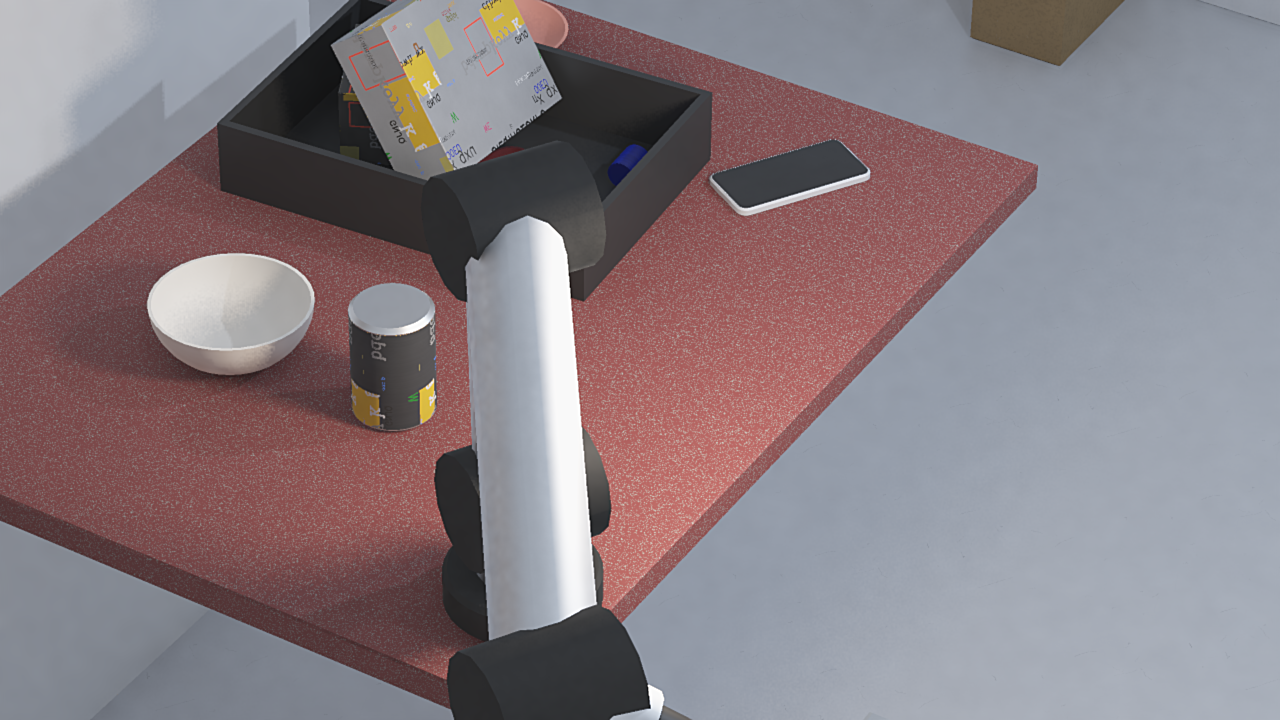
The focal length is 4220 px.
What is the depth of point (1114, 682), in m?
4.546
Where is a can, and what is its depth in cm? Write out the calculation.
Position in the image: (392, 357)
Edges: (390, 283), (395, 431)
Size in pixels = √((395 − 390)² + (431 − 283)²) = 148 px
Actual size ≈ 12.7 cm
Depth = focal length × actual size / size in pixels = 4220 × 12.7 / 148 = 362.1 cm
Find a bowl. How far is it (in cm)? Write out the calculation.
Position in the image: (231, 312)
Edges: (149, 314), (312, 314)
Size in pixels = 312 − 149 = 163 px
Actual size ≈ 14.3 cm
Depth = focal length × actual size / size in pixels = 4220 × 14.3 / 163 = 370.2 cm
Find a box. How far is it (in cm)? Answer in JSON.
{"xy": [445, 80], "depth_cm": 384.2}
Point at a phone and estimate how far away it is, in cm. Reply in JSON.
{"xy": [789, 177], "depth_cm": 393.4}
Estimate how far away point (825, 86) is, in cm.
549.2
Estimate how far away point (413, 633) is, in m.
3.412
